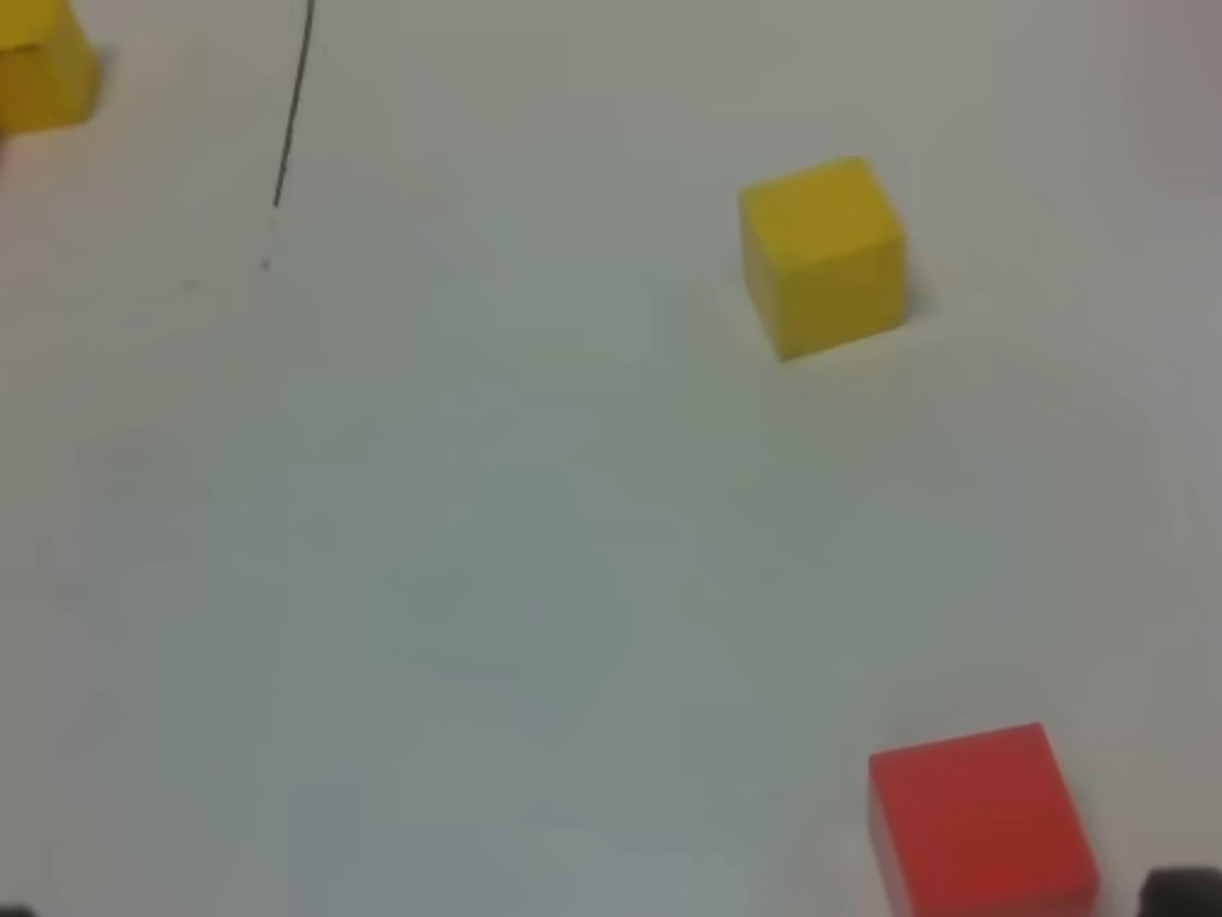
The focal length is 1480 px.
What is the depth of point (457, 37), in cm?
56.2
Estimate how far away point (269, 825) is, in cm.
37.4
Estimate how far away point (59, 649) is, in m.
0.42
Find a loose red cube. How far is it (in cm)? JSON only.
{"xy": [984, 842], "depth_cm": 30.9}
